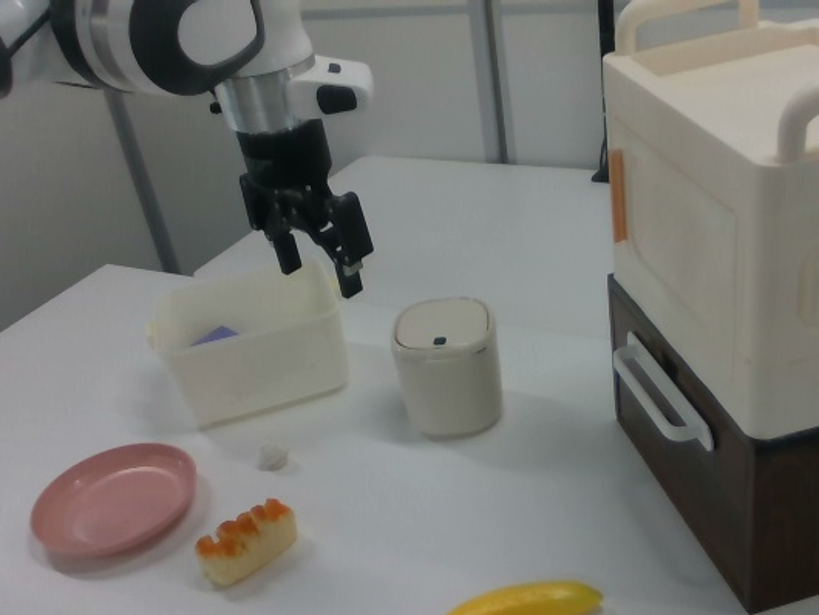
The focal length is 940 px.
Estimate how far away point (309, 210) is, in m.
0.842
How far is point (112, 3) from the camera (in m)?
0.661
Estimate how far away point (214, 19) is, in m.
0.679
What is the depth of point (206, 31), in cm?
67.7
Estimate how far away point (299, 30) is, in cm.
76.9
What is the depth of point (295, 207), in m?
0.843
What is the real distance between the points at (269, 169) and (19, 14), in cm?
21.7
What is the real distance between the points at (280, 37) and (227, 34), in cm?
6.9
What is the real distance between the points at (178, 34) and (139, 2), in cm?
3.2
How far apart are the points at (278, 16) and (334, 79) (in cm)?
6.5
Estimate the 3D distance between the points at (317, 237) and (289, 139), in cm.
9.2
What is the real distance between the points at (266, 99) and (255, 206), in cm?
15.5
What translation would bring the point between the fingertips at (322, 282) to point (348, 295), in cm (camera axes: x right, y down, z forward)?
3.0, 1.6, -3.6
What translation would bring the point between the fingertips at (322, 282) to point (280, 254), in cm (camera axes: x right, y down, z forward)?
-4.2, -2.8, 0.7
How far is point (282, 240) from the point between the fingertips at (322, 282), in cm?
5.8
